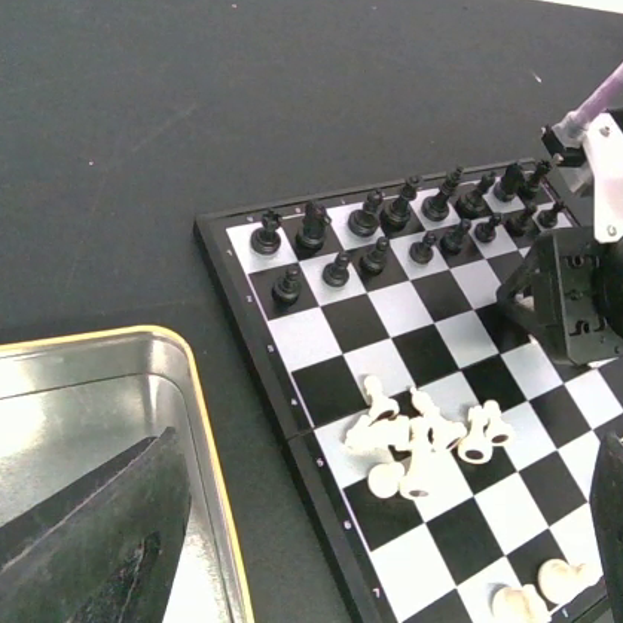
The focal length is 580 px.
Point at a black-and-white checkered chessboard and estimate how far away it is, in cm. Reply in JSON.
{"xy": [427, 559], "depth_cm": 27.5}
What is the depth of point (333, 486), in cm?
28.0
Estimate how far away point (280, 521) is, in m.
0.277
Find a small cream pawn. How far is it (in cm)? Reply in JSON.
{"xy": [473, 448], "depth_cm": 29.9}
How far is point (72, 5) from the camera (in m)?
0.423
